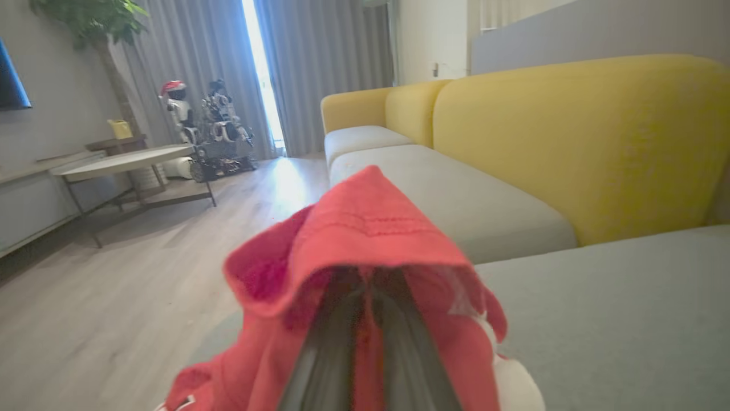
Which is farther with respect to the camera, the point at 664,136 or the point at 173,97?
the point at 173,97

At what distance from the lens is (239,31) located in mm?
3109

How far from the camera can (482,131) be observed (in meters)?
1.085

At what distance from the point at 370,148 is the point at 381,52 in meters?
2.463

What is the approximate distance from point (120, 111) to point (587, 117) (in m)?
3.666

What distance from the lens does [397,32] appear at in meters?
3.020

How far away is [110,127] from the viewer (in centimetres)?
256.2

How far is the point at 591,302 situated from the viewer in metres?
0.349

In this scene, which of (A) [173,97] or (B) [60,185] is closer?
(B) [60,185]

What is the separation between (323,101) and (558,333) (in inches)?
114.31

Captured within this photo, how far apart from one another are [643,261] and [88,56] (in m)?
3.898

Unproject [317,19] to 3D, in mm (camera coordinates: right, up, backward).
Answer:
(-533, 2298, -3185)

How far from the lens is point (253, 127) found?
3.472 m

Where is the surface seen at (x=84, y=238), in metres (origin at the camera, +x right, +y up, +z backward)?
(-1.890, -0.143, -1.804)

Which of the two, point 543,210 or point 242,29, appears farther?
point 242,29

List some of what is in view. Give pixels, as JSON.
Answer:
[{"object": "garment", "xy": [365, 228]}]

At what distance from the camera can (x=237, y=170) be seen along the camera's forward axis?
10.066 ft

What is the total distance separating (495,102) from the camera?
38.58 inches
